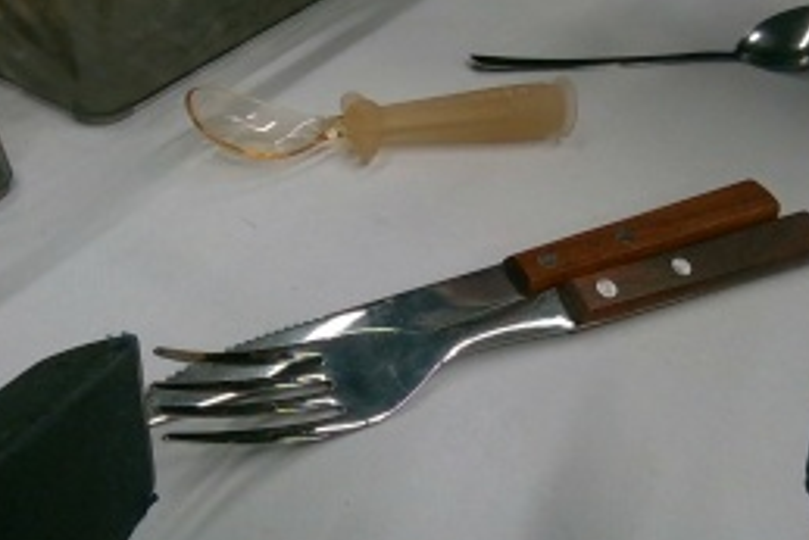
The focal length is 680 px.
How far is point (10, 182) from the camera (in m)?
0.194
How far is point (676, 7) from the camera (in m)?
0.333
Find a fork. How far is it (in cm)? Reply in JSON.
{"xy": [320, 388], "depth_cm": 15.8}
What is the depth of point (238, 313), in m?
0.174
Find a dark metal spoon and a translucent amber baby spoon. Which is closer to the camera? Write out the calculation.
Dark metal spoon: pixel (798, 39), depth ≈ 29.7 cm
Translucent amber baby spoon: pixel (251, 126), depth ≈ 22.5 cm
Depths: 22.5 < 29.7
Closer to the camera: translucent amber baby spoon
